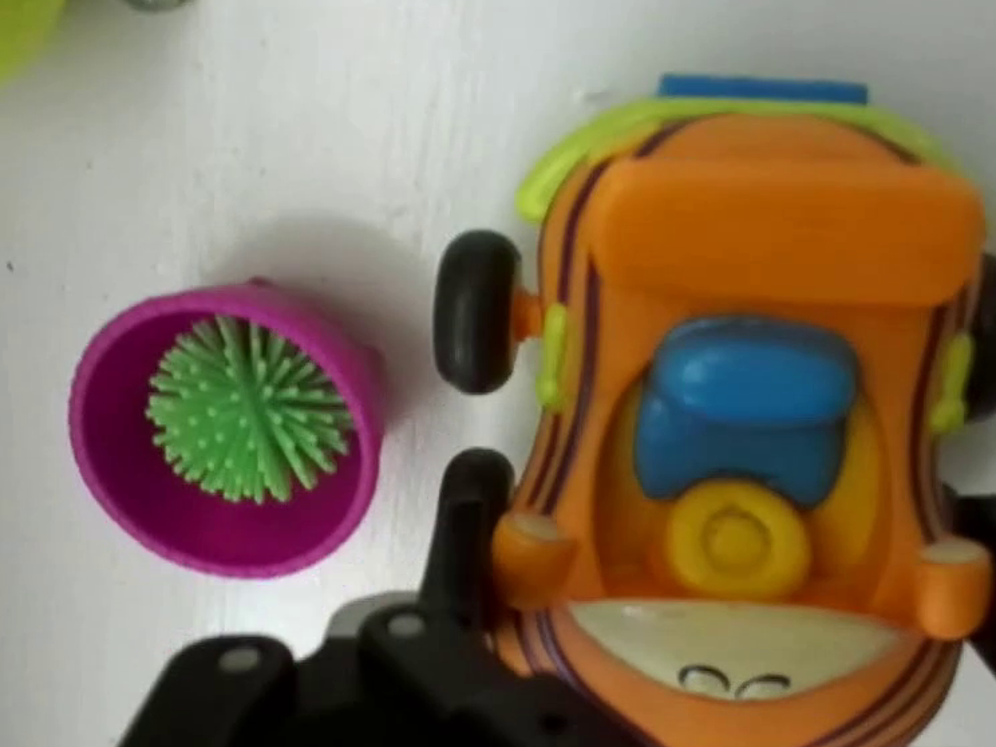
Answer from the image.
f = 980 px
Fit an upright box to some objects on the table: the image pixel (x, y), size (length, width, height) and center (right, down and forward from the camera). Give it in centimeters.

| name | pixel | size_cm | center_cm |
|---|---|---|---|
| purple plastic cup | [115, 455] | [5.8, 5.5, 3.6] | [-4.9, 0.8, 19.9] |

